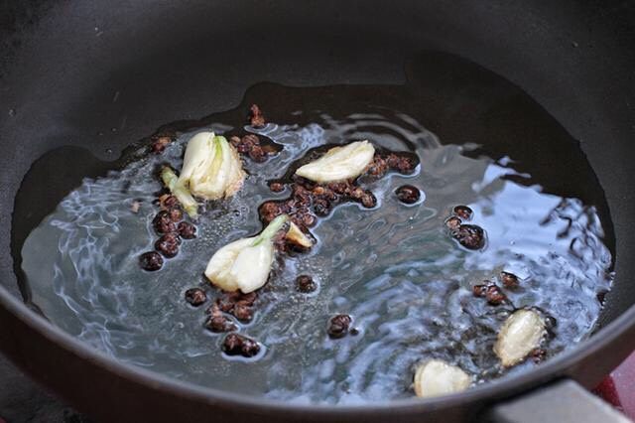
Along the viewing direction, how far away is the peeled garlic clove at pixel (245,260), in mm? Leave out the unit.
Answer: 365
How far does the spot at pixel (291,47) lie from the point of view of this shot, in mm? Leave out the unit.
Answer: 443
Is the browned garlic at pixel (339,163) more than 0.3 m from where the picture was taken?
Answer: yep
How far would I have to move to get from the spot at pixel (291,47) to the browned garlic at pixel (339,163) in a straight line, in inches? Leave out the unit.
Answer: 2.4
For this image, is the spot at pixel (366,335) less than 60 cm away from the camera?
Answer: yep
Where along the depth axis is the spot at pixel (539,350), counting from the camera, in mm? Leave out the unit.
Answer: 358
